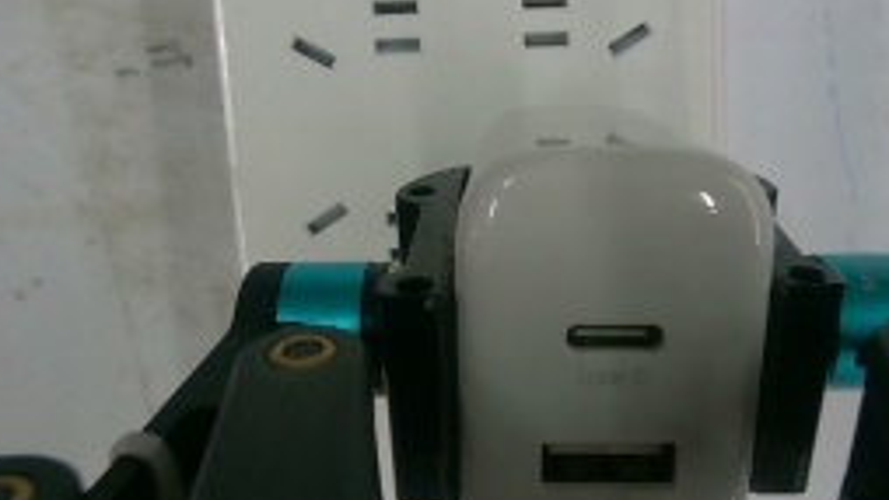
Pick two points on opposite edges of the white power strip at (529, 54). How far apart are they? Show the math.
Physical span ≈ 8.4 cm
Edges: (224, 58), (717, 52)
Span in the image = sqrt((717 - 224)^2 + (58 - 52)^2) = 493 px
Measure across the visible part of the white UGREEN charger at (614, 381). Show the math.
Physical span ≈ 3.4 cm
Edges: (460, 381), (757, 381)
Span in the image = 757 - 460 = 297 px
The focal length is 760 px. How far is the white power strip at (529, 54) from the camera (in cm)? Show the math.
Distance from the camera = focal length * physical span / span in the image = 760 * 8.4 / 493 = 12.9 cm
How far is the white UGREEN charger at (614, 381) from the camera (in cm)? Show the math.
Distance from the camera = focal length * physical span / span in the image = 760 * 3.4 / 297 = 8.7 cm
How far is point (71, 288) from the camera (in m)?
0.163
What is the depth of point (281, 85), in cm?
12.9
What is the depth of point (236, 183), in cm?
13.2
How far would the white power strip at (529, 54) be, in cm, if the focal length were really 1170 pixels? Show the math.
Distance from the camera = focal length * physical span / span in the image = 1170 * 8.4 / 493 = 19.9 cm
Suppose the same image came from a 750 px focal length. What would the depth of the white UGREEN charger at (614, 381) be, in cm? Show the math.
Distance from the camera = focal length * physical span / span in the image = 750 * 3.4 / 297 = 8.6 cm
